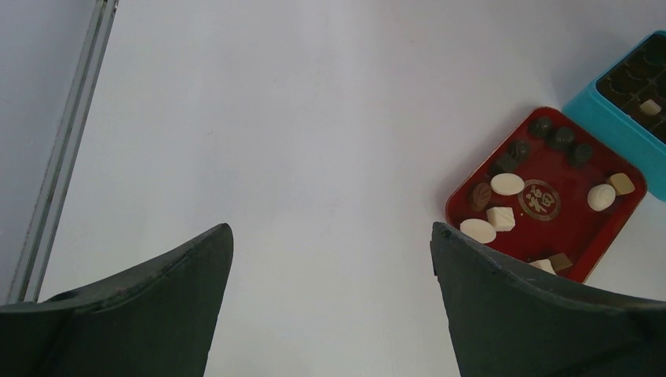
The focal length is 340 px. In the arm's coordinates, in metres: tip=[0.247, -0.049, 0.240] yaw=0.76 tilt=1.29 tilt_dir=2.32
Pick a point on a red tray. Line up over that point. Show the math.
Red tray: at (574, 231)
Where the gripper would land: (321, 292)
Error right in the picture ≈ 0.306 m
Error up in the picture ≈ 0.071 m
Picture right, in the arm's axes = (cos(yaw), sin(yaw)) = (cos(0.76), sin(0.76)) = (0.725, 0.689)
Picture up, in the arm's axes = (-sin(yaw), cos(yaw)) = (-0.689, 0.725)
Move = error right · picture right + error up · picture up = 0.306 · (0.725, 0.689) + 0.071 · (-0.689, 0.725) = (0.173, 0.262) m
Goal = tip + move = (0.247, -0.049) + (0.173, 0.262) = (0.420, 0.213) m
Distance to move = √(0.173² + 0.262²) = 0.314 m
Lined up before moving (within 0.02 m)? 0.314 ≥ 0.02, so no
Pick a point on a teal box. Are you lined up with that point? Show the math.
Teal box: at (616, 109)
Where the gripper would land: (321, 292)
Error right in the picture ≈ 0.357 m
Error up in the picture ≈ 0.209 m
Picture right, in the arm's axes = (cos(yaw), sin(yaw)) = (cos(0.76), sin(0.76)) = (0.725, 0.689)
Picture up, in the arm's axes = (-sin(yaw), cos(yaw)) = (-0.689, 0.725)
Move = error right · picture right + error up · picture up = 0.357 · (0.725, 0.689) + 0.209 · (-0.689, 0.725) = (0.115, 0.397) m
Goal = tip + move = (0.247, -0.049) + (0.115, 0.397) = (0.362, 0.348) m
Distance to move = √(0.115² + 0.397²) = 0.413 m
Lined up (within 0.02 m)? 0.413 ≥ 0.02, so no
